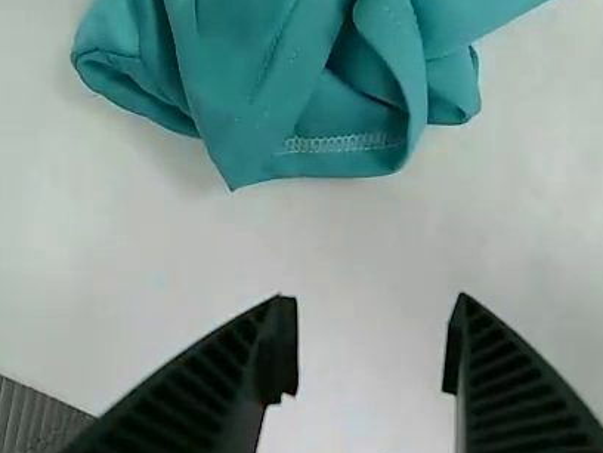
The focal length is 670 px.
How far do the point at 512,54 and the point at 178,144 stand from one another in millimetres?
127

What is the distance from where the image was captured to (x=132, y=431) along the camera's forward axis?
0.314ft

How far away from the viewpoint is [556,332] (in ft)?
0.779

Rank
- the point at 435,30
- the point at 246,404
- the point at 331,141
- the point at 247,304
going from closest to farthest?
the point at 246,404 → the point at 435,30 → the point at 331,141 → the point at 247,304

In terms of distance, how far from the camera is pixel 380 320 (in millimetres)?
254

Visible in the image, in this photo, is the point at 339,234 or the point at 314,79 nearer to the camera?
the point at 314,79

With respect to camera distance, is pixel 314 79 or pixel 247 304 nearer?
pixel 314 79

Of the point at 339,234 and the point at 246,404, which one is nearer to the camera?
the point at 246,404

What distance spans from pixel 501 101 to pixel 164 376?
162 millimetres

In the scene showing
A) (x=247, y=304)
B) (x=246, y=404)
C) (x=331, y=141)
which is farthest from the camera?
(x=247, y=304)

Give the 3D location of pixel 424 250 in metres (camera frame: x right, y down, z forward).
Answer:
(0.045, 0.009, 0.243)

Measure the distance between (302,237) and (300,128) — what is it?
0.049 m

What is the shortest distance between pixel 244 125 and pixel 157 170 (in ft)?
0.217

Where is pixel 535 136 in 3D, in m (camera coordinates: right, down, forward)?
(0.080, -0.030, 0.224)

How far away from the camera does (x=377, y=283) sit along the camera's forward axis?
251 millimetres

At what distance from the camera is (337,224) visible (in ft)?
0.818

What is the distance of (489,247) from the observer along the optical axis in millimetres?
237

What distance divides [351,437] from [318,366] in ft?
0.107

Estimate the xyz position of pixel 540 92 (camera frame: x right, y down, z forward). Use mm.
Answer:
(80, -45, 220)

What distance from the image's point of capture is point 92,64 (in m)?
0.233

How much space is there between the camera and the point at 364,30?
7.41 inches

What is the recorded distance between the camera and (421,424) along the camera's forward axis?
0.260m

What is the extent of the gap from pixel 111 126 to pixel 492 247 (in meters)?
0.153
